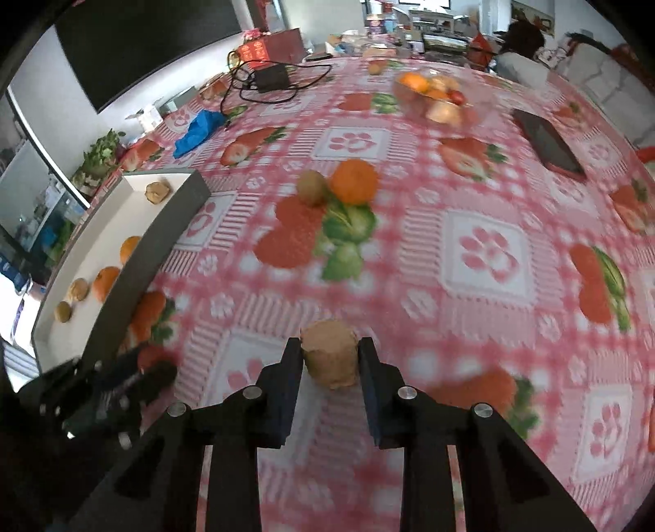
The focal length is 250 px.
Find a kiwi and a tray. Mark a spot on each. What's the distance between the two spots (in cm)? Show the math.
Kiwi: pixel (312, 187), depth: about 17.9 cm
Tray: pixel (123, 262), depth: about 17.0 cm
Gap in the image plane: about 18.0 cm
Depth gap = 17.9 - 17.0 = 0.9 cm
Distance = sqrt(gap in the image plane^2 + depth gap^2) = sqrt(18.0^2 + 0.9^2) = 18.0 cm
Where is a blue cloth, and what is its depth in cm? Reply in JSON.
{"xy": [199, 131], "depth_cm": 30.9}
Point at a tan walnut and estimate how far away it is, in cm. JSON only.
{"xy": [330, 354], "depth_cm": 10.1}
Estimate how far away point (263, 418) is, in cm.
6.6
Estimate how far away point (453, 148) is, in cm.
21.2
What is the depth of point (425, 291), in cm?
14.6
